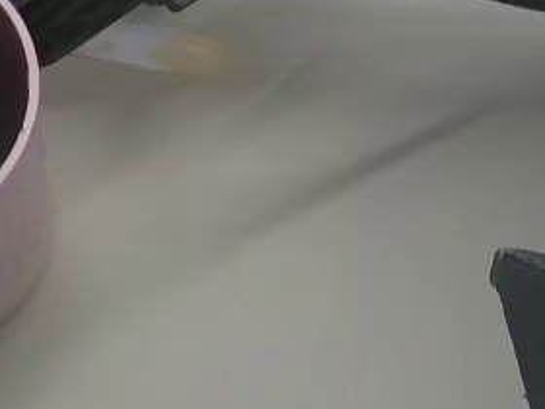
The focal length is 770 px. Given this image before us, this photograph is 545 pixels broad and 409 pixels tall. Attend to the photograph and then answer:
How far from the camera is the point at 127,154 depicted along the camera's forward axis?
0.279 m

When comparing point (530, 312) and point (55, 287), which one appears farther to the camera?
point (55, 287)

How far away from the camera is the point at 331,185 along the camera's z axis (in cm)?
28.8

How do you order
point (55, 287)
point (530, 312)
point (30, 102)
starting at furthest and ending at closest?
1. point (55, 287)
2. point (30, 102)
3. point (530, 312)

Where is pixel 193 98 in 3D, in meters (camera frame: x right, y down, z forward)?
(-0.030, -0.040, 0.291)

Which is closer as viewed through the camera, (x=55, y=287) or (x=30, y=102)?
(x=30, y=102)

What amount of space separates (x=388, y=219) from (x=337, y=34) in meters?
0.078

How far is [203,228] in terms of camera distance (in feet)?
0.898

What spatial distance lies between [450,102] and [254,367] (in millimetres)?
130

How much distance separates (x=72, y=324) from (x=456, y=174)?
5.98 inches

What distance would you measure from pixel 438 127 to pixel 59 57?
146 mm

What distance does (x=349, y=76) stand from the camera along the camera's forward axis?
305 millimetres

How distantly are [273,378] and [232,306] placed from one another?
2.8 cm

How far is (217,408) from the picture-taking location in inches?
9.88

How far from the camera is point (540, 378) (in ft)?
0.308

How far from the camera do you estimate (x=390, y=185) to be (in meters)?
0.292

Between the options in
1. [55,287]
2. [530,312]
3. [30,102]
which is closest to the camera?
[530,312]

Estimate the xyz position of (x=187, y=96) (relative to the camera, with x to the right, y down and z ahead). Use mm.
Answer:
(-32, -41, 291)

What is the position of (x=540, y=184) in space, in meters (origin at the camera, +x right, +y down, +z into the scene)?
(0.100, -0.008, 0.303)

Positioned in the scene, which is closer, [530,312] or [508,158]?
[530,312]

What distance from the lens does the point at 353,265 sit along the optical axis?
27.8 cm

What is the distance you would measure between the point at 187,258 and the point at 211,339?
0.099 ft

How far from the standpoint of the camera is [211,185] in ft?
0.919
